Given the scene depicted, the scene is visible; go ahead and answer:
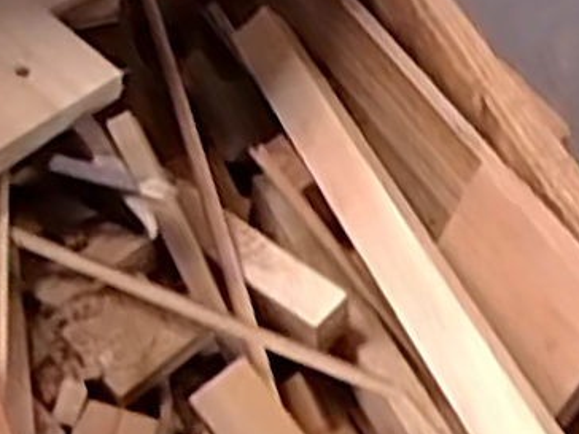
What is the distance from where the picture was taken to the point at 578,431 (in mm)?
543

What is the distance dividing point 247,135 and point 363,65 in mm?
81

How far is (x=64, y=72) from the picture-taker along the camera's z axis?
0.56m

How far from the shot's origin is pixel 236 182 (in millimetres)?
665

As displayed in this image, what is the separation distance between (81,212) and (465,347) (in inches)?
8.44

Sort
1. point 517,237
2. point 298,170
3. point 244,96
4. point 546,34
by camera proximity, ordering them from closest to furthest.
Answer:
1. point 517,237
2. point 298,170
3. point 244,96
4. point 546,34

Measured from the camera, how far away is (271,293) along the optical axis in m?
0.56

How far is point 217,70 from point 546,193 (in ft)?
0.78

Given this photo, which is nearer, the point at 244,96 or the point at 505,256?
the point at 505,256

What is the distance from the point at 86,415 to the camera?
1.685ft

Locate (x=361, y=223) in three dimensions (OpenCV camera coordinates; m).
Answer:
(0.037, 0.003, 0.588)

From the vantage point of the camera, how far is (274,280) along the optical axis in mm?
567

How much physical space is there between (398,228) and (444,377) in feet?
0.27

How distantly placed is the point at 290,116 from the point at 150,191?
135 mm

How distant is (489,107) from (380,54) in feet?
0.27

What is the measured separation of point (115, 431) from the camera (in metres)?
0.51

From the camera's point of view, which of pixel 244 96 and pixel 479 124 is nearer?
pixel 479 124

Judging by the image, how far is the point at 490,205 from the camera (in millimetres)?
551

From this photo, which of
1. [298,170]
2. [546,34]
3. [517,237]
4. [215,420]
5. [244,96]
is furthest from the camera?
[546,34]

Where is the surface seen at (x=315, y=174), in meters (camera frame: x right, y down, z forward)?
(0.014, -0.023, 0.616)

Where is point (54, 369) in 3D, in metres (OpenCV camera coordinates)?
(-0.110, 0.072, 0.531)

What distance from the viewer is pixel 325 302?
0.56m

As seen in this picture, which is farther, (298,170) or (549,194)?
(298,170)
